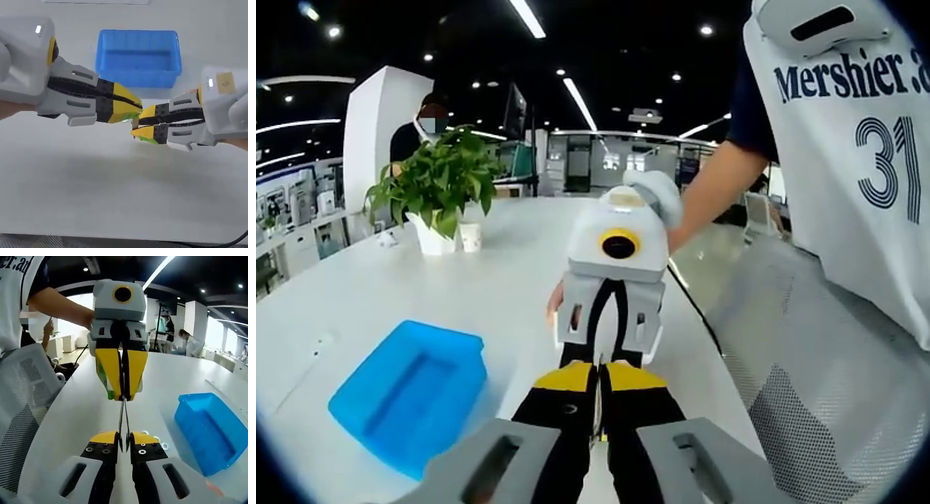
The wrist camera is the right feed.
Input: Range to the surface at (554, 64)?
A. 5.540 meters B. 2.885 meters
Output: B
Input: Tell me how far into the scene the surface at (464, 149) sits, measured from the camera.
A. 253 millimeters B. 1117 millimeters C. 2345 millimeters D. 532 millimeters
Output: D
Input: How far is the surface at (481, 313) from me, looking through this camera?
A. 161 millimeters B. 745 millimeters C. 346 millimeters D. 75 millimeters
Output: C
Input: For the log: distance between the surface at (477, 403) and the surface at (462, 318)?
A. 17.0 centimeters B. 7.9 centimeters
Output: A
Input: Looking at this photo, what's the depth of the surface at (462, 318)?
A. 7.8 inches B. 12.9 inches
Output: B
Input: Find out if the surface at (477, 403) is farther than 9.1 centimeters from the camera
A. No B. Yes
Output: B
